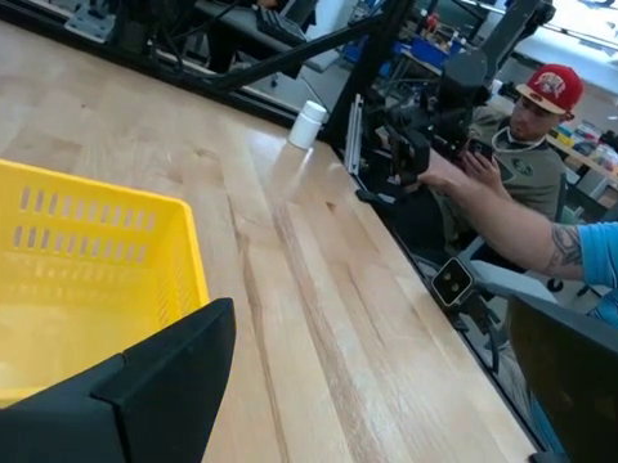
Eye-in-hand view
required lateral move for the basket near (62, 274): left
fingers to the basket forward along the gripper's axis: 140 mm
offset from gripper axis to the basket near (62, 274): left: 180 mm; down: 57 mm
